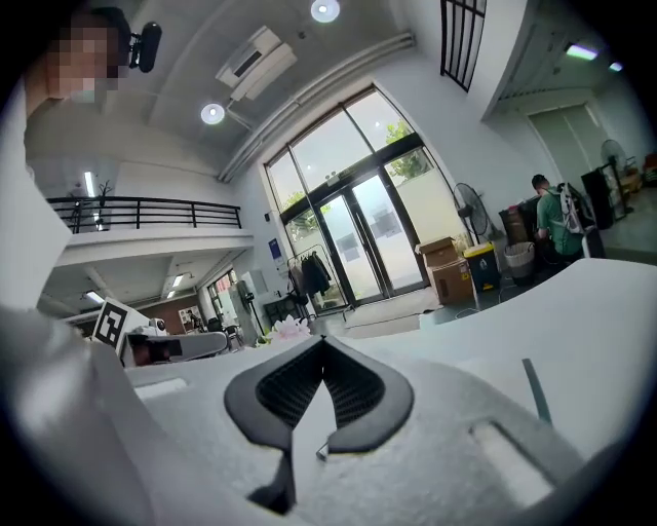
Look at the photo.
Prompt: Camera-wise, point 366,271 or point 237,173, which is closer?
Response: point 366,271

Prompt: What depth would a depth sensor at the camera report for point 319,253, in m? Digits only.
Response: 3.27

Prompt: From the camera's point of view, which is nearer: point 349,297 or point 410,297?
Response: point 410,297

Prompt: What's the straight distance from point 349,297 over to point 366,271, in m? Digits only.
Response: 0.67

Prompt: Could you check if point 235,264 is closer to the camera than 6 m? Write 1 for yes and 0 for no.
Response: 1

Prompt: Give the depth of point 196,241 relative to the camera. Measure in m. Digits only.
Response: 2.86

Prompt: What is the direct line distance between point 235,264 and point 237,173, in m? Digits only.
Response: 2.93

